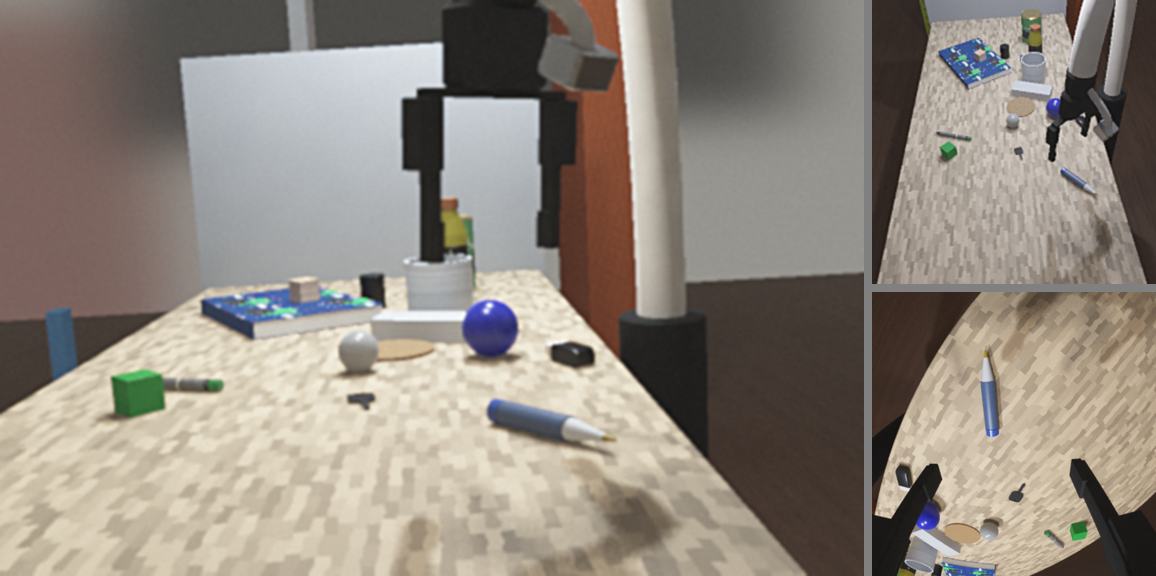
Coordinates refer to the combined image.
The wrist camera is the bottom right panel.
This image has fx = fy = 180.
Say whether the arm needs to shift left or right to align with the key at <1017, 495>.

right

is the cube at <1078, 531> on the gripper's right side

yes

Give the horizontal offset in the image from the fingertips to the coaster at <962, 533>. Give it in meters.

left by 0.112m

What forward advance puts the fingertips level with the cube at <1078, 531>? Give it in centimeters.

~12.3cm

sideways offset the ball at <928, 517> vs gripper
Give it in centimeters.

left by 14.9cm

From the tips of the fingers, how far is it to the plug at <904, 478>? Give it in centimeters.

~24.0cm

